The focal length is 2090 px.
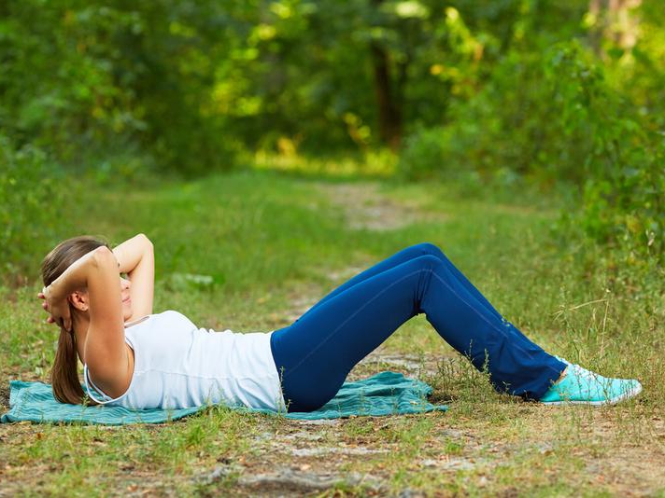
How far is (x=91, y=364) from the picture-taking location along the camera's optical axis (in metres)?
8.17

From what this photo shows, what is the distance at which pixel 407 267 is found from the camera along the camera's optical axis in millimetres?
8502

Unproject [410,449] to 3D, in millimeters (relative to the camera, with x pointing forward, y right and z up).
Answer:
(7467, 279, -716)

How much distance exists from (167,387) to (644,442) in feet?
6.76

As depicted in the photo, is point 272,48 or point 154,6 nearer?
point 154,6

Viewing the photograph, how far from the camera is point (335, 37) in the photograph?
4428 cm

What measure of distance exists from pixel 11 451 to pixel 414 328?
5256 millimetres

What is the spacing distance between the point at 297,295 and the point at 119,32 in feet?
60.7

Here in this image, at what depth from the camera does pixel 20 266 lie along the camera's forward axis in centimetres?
1462

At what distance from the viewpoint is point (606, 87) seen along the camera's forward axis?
14.3 m

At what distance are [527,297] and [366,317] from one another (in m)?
4.06

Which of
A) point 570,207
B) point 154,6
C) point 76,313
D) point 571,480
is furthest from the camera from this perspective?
point 154,6

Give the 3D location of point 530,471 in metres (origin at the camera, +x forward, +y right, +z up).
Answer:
(6.86, 0.65, -0.73)

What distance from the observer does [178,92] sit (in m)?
36.2

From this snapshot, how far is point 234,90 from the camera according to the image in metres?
49.2

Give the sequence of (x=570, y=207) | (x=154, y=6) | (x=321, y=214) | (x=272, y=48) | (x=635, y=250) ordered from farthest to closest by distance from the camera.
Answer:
1. (x=272, y=48)
2. (x=154, y=6)
3. (x=321, y=214)
4. (x=570, y=207)
5. (x=635, y=250)

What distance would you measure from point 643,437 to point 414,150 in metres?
24.9

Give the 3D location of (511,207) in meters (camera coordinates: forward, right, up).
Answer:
(23.82, 2.04, 0.47)

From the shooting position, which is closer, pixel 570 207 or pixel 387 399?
pixel 387 399

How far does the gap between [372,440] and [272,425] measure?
1.92 ft

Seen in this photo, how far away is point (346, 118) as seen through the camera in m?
48.3

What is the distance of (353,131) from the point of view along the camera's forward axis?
48.5 meters

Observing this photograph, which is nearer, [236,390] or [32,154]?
[236,390]
